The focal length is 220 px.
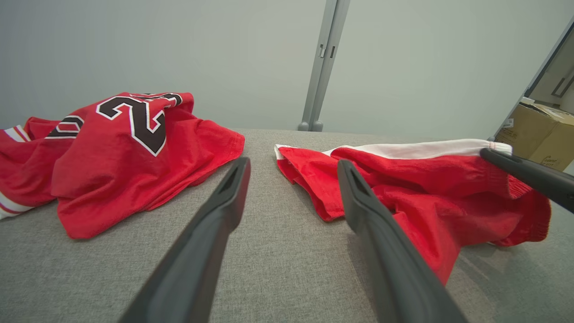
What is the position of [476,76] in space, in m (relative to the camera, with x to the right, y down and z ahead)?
(0.681, -0.281, 0.755)

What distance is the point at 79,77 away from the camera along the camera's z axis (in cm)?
48.3

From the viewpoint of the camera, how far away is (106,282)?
152 millimetres

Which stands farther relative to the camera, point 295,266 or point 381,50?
point 381,50

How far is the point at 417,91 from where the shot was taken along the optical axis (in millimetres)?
755

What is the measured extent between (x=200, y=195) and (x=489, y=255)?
325 millimetres

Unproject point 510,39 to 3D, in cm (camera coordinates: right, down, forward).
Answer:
(75.3, -39.0, 68.9)

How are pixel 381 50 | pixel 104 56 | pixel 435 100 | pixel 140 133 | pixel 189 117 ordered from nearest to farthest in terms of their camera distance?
pixel 140 133
pixel 189 117
pixel 104 56
pixel 381 50
pixel 435 100

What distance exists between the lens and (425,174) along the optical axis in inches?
8.69

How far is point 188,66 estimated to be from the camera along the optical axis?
535 millimetres

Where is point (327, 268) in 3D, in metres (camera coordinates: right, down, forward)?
(0.036, 0.100, 0.190)

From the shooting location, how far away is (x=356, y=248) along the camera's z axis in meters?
0.21

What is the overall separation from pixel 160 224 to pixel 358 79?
682 mm

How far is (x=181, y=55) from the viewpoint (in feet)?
1.69

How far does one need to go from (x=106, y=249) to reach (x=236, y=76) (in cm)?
51.4

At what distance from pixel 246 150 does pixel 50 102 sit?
0.56 meters

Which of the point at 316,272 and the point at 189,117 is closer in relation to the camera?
the point at 316,272

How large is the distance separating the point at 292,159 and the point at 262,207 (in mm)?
73

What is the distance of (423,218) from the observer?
20.0cm

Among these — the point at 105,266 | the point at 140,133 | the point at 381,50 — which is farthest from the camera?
the point at 381,50

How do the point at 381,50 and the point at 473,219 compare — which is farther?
the point at 381,50

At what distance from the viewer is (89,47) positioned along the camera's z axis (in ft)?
1.47

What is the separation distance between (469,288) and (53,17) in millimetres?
777
